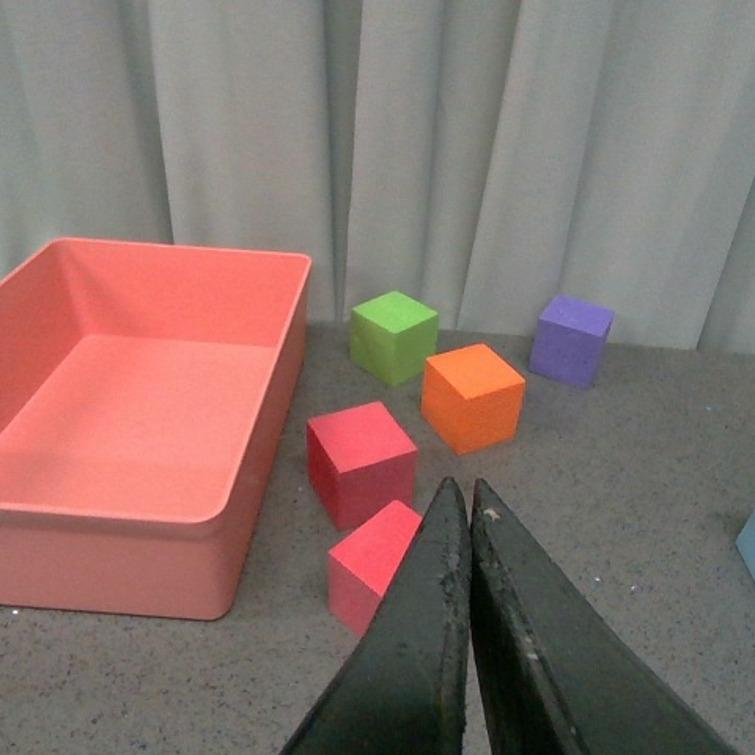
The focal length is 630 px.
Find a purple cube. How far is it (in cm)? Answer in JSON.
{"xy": [571, 337], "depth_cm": 59.5}
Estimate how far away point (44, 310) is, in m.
0.565
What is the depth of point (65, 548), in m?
0.334
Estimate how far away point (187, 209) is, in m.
0.643
